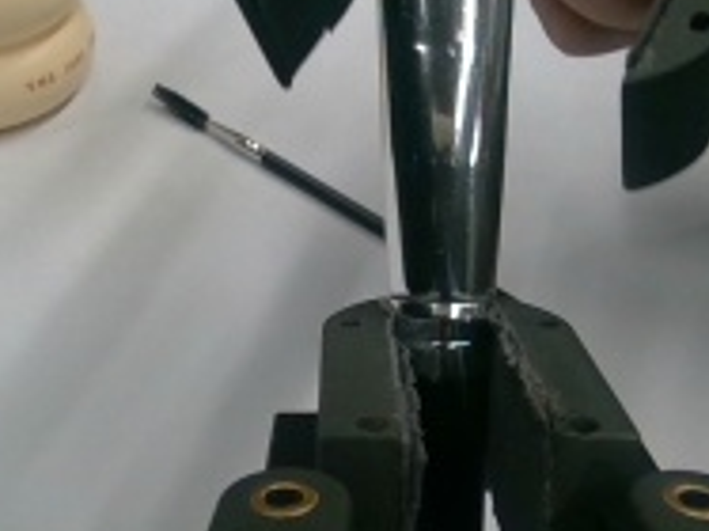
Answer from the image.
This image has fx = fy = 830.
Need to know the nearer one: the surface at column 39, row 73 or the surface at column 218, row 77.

surface at column 39, row 73

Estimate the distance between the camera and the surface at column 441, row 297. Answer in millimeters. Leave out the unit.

88

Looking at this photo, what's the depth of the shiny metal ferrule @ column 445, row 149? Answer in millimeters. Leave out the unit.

90

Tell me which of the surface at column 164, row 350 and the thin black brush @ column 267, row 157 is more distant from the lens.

thin black brush @ column 267, row 157

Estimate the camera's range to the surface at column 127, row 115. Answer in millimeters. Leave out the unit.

328

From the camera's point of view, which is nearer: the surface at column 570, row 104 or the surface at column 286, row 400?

surface at column 286, row 400

